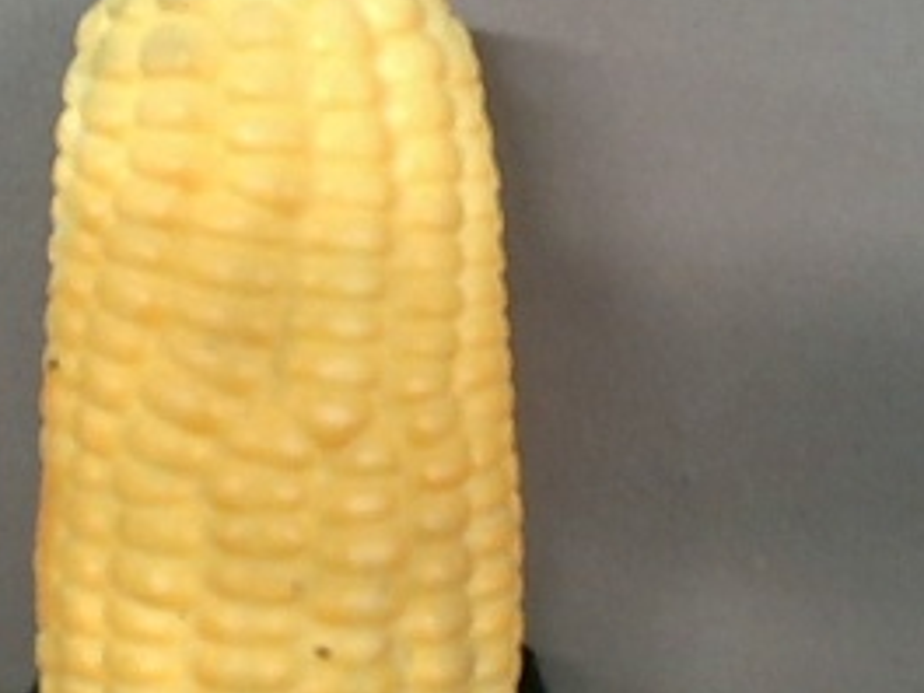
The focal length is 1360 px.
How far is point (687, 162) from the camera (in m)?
0.14
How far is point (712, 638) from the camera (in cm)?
15.1
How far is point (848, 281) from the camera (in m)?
0.14
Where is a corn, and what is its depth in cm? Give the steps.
Pixel: (281, 540)
Edges: (43, 505), (519, 505)
Apparent size = 519 − 43 = 476 px
Actual size ≈ 4.2 cm
Distance = focal length × actual size ÷ apparent size = 1360 × 4.2 ÷ 476 = 12.0 cm
